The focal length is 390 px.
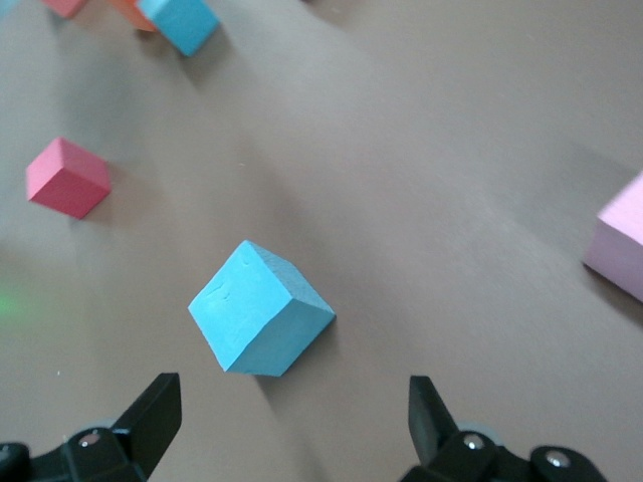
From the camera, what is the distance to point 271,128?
0.375 m

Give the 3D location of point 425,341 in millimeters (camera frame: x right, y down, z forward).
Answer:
(63, 62, 242)

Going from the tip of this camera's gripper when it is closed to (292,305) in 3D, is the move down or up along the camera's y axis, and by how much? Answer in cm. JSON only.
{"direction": "up", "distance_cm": 2.2}

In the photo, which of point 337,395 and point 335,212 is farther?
point 335,212

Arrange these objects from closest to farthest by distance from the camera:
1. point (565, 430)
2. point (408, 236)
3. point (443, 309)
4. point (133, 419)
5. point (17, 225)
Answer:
point (133, 419) < point (565, 430) < point (443, 309) < point (408, 236) < point (17, 225)

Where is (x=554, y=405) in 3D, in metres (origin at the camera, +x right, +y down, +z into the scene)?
(0.120, 0.085, 0.201)

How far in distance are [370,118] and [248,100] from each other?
0.150 m

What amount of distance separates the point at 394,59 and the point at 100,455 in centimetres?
33.8

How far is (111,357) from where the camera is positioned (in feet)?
1.214

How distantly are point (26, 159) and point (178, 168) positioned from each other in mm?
375

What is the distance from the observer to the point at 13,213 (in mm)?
572

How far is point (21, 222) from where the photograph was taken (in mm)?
550

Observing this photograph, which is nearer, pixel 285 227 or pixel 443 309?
pixel 443 309

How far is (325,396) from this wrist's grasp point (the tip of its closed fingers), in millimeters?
106

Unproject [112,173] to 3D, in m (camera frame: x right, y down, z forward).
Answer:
(-0.264, -0.086, 0.481)

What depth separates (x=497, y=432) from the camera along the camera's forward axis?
20.8 centimetres

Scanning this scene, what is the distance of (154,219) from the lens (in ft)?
1.348

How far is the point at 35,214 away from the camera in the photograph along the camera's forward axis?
0.539 meters

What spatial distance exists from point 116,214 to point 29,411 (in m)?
0.222

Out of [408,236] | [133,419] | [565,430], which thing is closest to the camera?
[133,419]

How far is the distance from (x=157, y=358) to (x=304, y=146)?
23.0 centimetres

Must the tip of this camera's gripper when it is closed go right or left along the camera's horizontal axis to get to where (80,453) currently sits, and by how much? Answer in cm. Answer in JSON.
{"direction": "left", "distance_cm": 5.2}

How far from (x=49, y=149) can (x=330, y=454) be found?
452 millimetres

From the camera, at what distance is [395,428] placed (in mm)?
233

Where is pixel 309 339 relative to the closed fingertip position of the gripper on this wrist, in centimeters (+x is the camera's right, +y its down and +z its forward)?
(0.1, 0.8, 10.8)

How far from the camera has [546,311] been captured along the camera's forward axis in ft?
0.714

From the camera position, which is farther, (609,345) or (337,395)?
(337,395)
